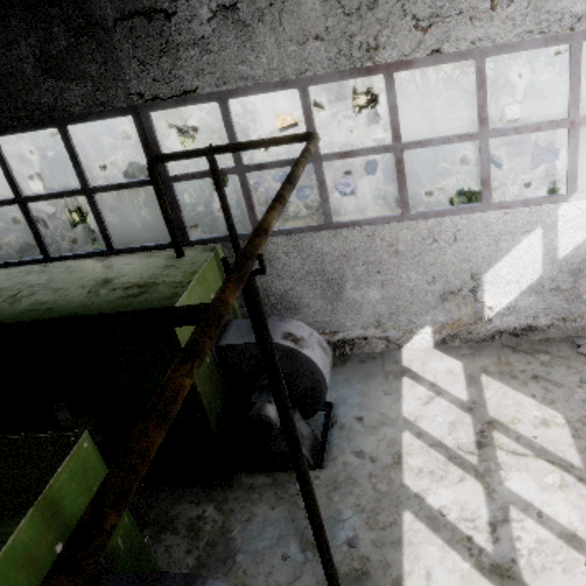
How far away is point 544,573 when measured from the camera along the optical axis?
5.80 meters

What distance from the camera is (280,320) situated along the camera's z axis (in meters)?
8.04

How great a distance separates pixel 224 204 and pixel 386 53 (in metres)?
3.18

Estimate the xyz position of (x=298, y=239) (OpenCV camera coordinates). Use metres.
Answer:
(0.14, -0.94, 9.10)

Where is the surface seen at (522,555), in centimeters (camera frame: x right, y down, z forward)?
(269, 304, 604)

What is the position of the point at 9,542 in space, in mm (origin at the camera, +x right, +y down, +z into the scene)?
(-2007, 1777, 4106)

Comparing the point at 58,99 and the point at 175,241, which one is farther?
the point at 58,99

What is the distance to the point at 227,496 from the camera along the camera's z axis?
7.88 meters

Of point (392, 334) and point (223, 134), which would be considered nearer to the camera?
point (392, 334)

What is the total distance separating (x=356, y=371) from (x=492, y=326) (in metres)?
2.61

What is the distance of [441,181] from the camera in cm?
1412

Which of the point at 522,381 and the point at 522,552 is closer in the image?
the point at 522,552

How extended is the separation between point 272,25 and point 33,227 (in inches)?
225

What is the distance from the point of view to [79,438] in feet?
16.2

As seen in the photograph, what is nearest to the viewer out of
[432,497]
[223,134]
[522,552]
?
[522,552]

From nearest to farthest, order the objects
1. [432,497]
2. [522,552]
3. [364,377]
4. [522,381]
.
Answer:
[522,552], [432,497], [522,381], [364,377]

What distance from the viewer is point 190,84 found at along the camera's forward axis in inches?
319

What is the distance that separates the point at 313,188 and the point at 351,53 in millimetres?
12401

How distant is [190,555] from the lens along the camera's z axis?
719 centimetres

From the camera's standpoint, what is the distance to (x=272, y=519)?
7349 mm

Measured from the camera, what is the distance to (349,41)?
7.34 metres

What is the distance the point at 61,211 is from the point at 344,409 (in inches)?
621

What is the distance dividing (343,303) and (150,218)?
42.8 feet
